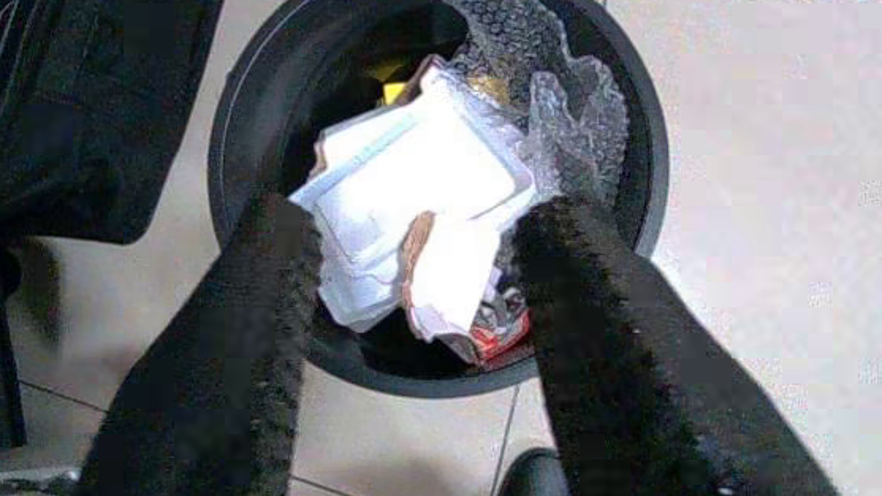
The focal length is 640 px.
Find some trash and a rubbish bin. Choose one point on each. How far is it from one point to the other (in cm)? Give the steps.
Trash: pixel (448, 252), depth ≈ 37.9 cm
Rubbish bin: pixel (361, 26), depth ≈ 43.0 cm
Offset in the image plane ≈ 15.6 cm
Depth offset = 43.0 - 37.9 = 5.1 cm
Straight-line distance = √(offset in the image plane² + depth offset²) = √(15.6² + 5.1²) = 16.4 cm
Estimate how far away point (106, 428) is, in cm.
6.9
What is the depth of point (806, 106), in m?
0.54
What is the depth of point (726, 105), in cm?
55.6
